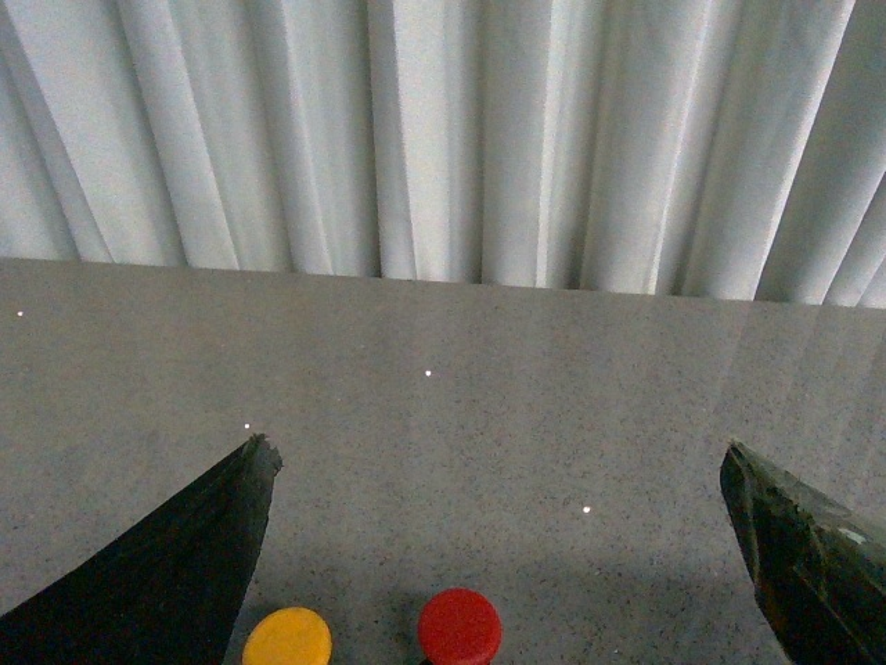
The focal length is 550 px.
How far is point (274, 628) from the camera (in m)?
0.249
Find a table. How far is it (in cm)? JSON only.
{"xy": [554, 389], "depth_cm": 52.8}
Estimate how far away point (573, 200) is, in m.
0.685
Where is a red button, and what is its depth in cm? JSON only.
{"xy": [460, 628], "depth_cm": 24.5}
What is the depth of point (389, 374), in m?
0.550
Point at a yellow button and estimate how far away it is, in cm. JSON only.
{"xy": [287, 642], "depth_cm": 24.3}
